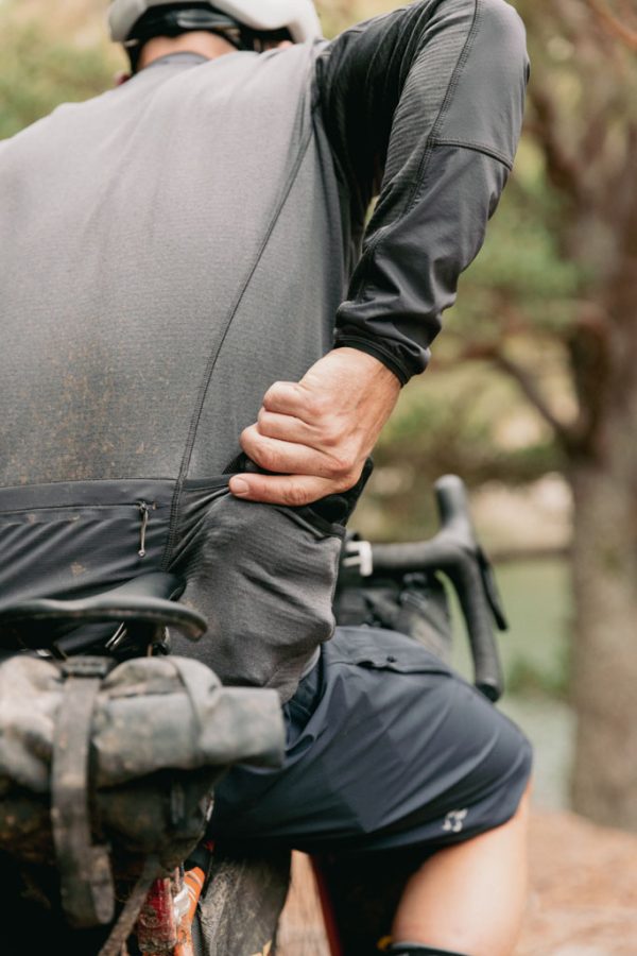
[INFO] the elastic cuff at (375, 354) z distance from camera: 59.4 inches
